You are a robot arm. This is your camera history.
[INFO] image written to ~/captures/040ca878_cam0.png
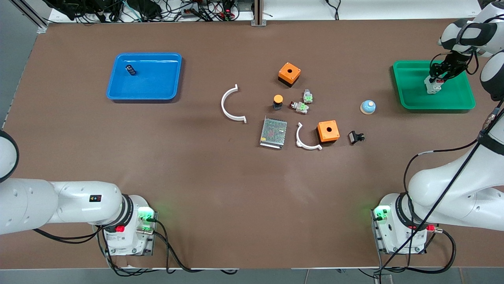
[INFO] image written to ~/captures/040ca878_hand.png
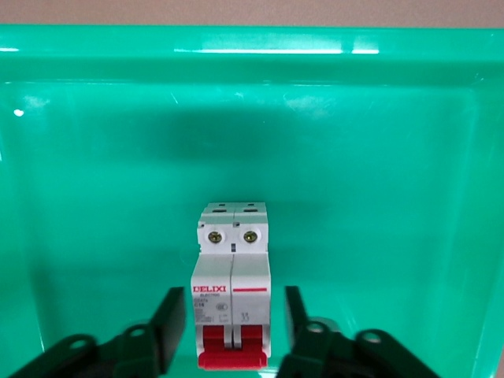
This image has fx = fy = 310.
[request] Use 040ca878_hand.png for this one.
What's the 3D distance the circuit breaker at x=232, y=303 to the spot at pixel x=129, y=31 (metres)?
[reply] Around 0.136 metres.
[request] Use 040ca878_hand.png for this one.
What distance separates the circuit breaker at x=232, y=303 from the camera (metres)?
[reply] Around 0.135 metres.
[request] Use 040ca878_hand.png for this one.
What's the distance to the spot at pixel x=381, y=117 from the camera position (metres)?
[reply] Around 0.178 metres.
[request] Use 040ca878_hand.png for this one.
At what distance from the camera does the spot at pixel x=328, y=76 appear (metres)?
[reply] Around 0.169 metres.
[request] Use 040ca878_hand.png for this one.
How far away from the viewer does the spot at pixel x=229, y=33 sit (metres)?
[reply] Around 0.146 metres.
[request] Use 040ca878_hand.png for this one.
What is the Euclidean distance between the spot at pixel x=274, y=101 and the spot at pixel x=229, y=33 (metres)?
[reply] Around 0.046 metres.
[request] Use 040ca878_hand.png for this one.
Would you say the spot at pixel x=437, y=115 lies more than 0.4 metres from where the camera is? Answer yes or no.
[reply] No.
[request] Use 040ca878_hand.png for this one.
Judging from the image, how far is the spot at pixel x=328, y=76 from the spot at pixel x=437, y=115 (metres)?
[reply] Around 0.070 metres.
